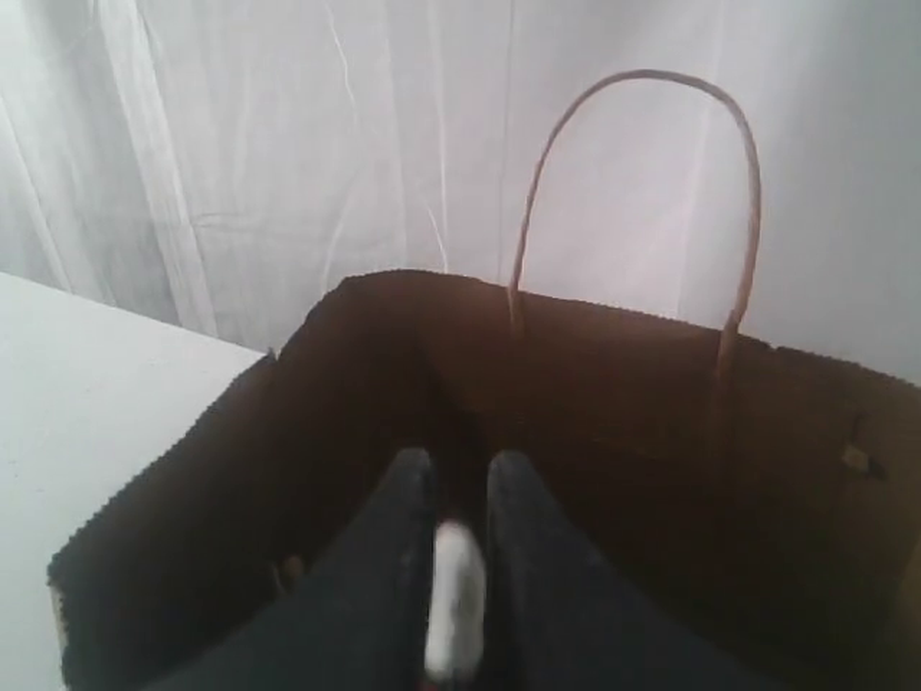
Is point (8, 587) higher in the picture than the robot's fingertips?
No
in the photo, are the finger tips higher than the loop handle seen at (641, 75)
No
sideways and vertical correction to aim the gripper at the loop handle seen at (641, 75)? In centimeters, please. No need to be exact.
Right by 13 cm and up by 5 cm
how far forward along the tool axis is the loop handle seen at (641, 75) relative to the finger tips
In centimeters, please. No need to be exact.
42 cm
